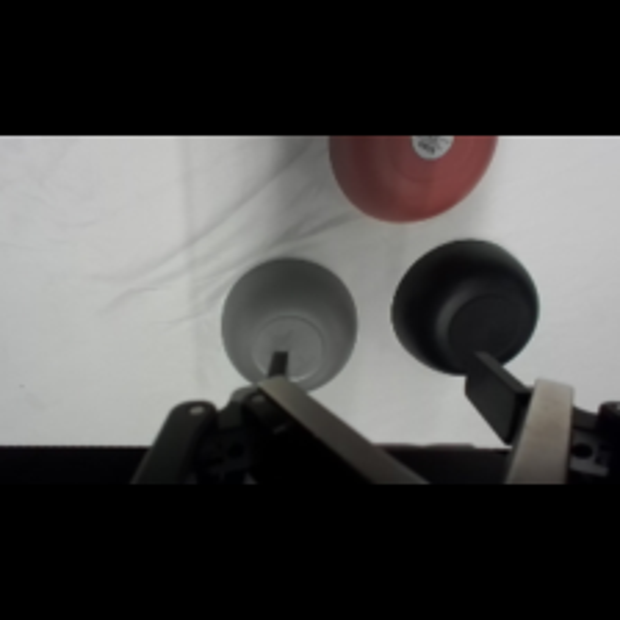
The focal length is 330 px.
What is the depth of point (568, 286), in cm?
44.1
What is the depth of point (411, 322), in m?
0.417
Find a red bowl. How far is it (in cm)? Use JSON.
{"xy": [411, 170], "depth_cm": 33.8}
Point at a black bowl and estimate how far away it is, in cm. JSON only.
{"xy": [463, 308], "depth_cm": 38.5}
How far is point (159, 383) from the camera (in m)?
0.459
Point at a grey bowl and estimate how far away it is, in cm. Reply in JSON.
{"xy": [289, 322], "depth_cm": 37.0}
